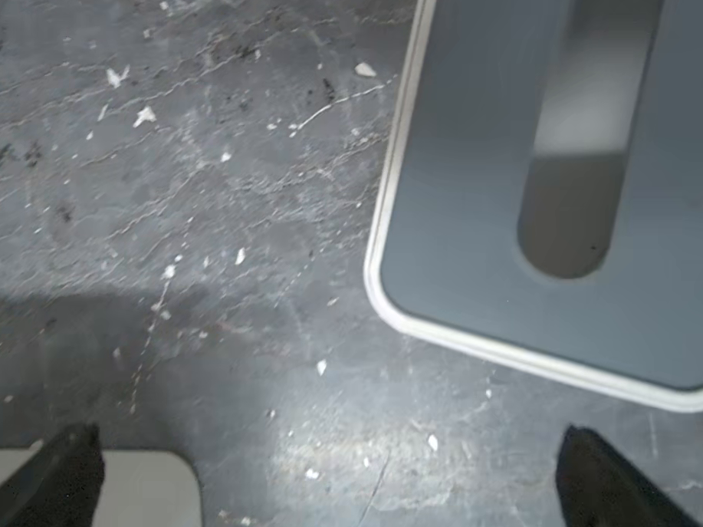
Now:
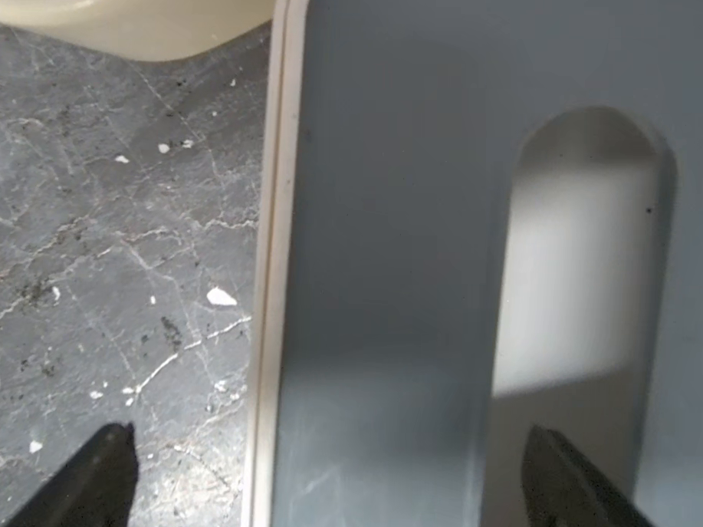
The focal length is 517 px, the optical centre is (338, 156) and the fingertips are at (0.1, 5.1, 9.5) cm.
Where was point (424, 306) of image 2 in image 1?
[517, 7]
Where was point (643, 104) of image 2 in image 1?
out of view
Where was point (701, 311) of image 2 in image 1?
[683, 25]
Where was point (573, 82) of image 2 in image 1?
out of view
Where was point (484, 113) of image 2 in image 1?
out of view
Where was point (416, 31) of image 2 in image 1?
out of view
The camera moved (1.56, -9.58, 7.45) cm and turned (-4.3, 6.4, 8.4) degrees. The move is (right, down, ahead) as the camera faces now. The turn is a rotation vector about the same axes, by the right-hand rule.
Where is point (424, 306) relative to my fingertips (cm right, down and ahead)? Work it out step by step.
In image 1: (517, 7)
Lens distortion: small
Corrected for the turn = (517, 7) rotated by (4.3, -6.4, -8.4) degrees = (432, -51)
Shift in y = -51 − 306 = -357 px
Pixels from centre = -51 − 156 = -207 px
Depth = (focal length × move down − pixels from centre × move ahead) ÷ shift = (517 × (-9.58) − (-207) × 7.45) ÷ (-357) = (-4952.86 − (-1542.15)) ÷ (-357) = -3410.71 ÷ (-357) = 9.6 cm
Right of the camera ≈ 1.6 cm
Down from the camera ≈ 2.6 cm
From the fingertips = (right, down, depth) − fingertips = (1.6, 2.6, 9.6) − (0.1, 5.1, 9.5) = (1.5, -2.5, 0.1) cm
Would closing now pinch that exact spot? no
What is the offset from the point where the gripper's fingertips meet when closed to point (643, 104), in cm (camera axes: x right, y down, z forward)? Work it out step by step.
In image 1: out of view, so can't triangulate
Estimated depth ≈ 9.8 cm
Right of the camera = (x − centre x) × depth ÷ focal length = (643 − 338) × 9.8 ÷ 517 = 5.8 cm
Down from the camera = (y − centre y) × depth ÷ focal length = (104 − 156) × 9.8 ÷ 517 = -1.0 cm
From the fingertips = (right, down, depth) − fingertips = (5.8, -1.0, 9.8) − (0.1, 5.1, 9.5) = (5.7, -6.1, 0.3) cm
Would closing now pinch that exact spot? no
